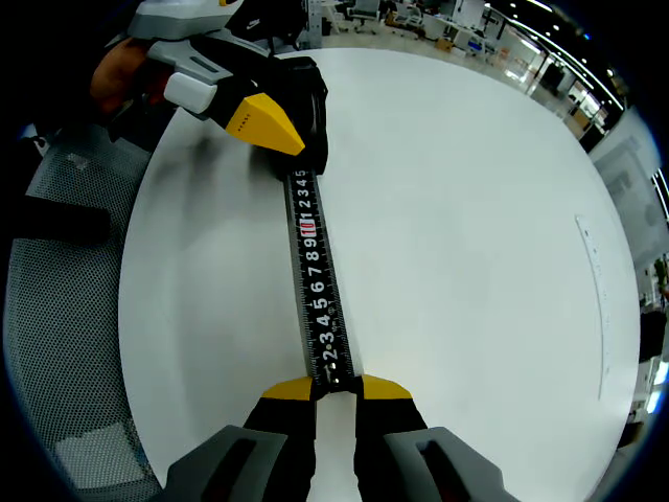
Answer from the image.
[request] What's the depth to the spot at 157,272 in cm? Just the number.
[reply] 14.4
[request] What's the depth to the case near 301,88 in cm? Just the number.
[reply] 10.6
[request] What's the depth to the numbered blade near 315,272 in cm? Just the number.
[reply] 13.0
